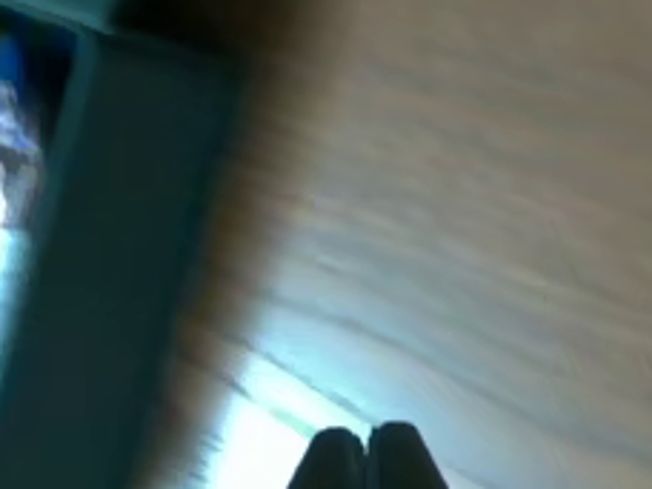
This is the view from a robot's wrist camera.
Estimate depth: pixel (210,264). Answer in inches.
The camera is separated from pixel (210,264) by 12.3 in.
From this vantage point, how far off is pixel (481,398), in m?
Pixel (481,398) is at a depth of 0.280 m.
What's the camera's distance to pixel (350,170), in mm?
Pixel (350,170) appears at a camera distance of 292 mm.
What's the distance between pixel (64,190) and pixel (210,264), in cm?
From pixel (64,190) to pixel (210,264) it is 8.0 cm.
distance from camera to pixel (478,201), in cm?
The depth of pixel (478,201) is 27.7 cm.
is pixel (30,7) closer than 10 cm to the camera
No
